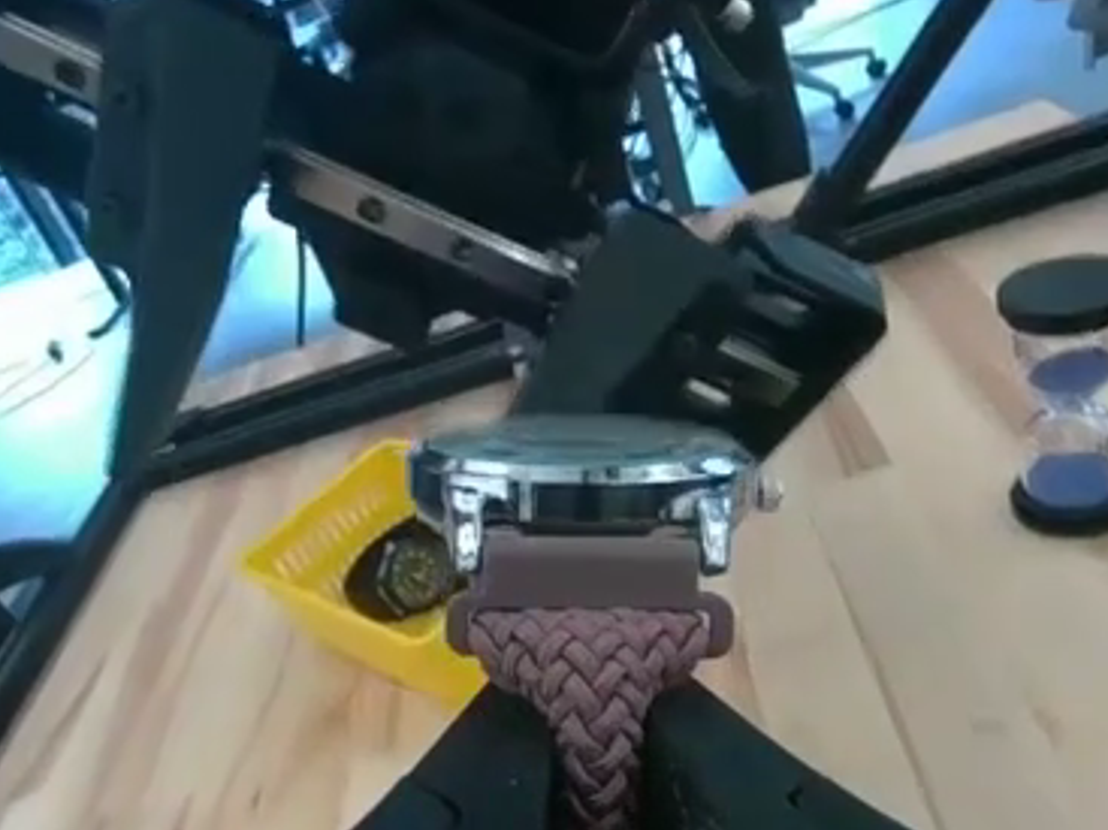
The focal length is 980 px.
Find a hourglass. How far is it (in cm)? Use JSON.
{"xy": [1070, 297], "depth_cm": 33.7}
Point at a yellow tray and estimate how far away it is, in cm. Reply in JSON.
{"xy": [303, 553], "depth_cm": 50.7}
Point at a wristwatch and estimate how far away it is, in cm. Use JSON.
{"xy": [587, 508], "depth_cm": 9.3}
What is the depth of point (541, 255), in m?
0.20
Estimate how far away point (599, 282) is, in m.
0.17
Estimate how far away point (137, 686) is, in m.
0.54
